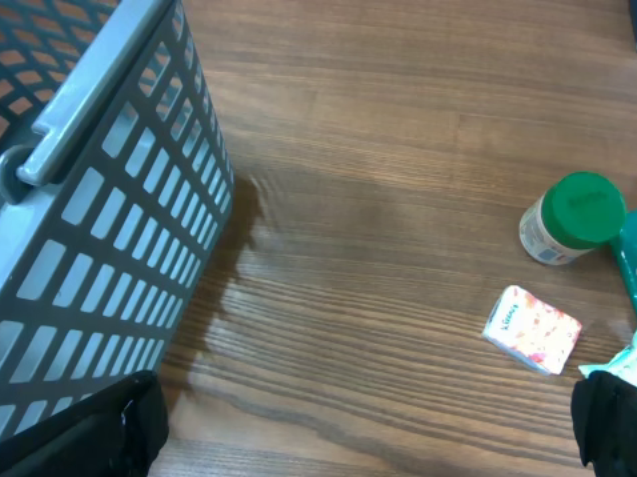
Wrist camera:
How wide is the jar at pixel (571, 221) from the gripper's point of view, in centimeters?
approx. 6.5 centimeters
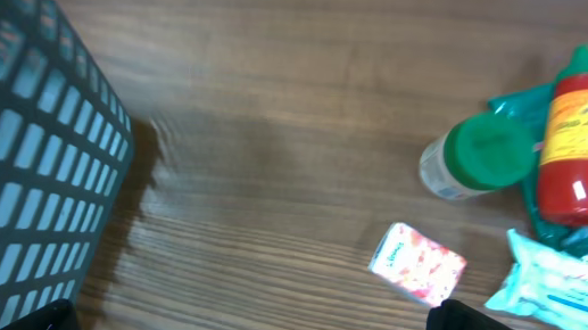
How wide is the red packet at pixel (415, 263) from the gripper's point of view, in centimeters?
approx. 5.4 centimeters
